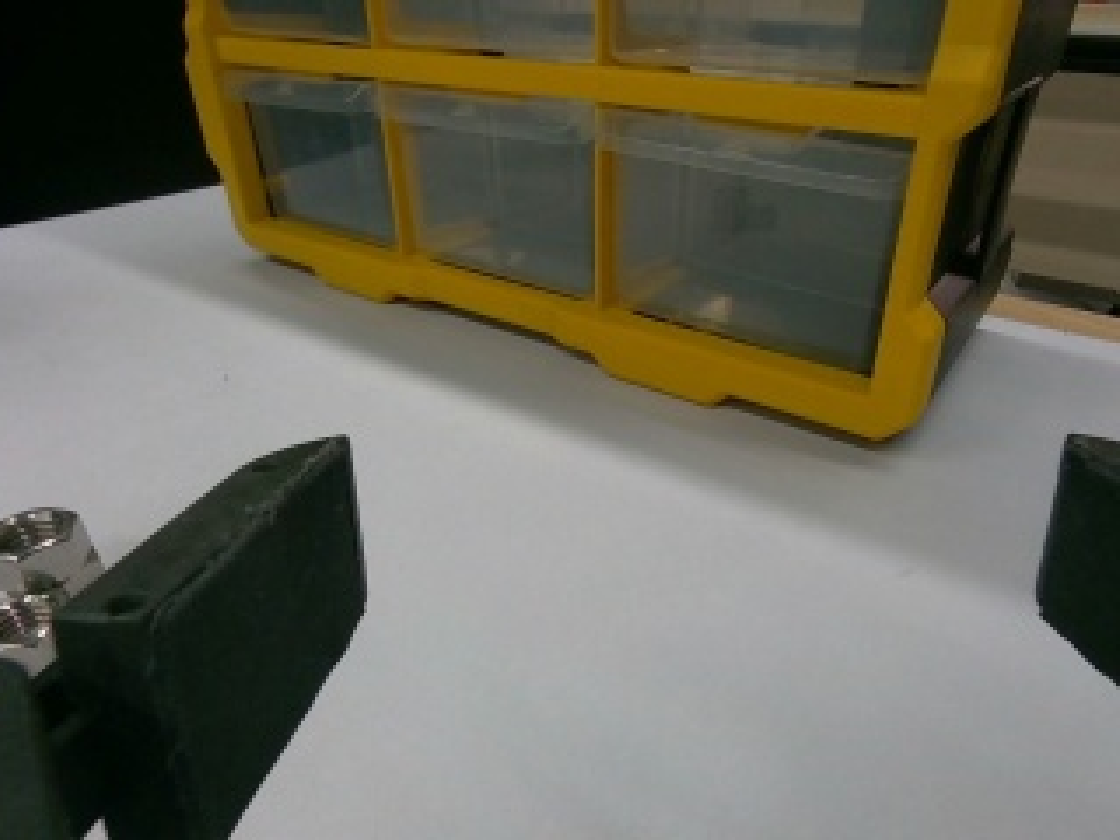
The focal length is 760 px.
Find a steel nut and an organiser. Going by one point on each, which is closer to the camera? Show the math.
Steel nut: at (36, 551), depth ≈ 19.2 cm
Organiser: at (684, 183), depth ≈ 28.0 cm
Depths: 19.2 < 28.0
Answer: steel nut
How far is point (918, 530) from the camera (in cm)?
23.5
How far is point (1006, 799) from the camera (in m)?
0.158
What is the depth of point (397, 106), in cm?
33.0
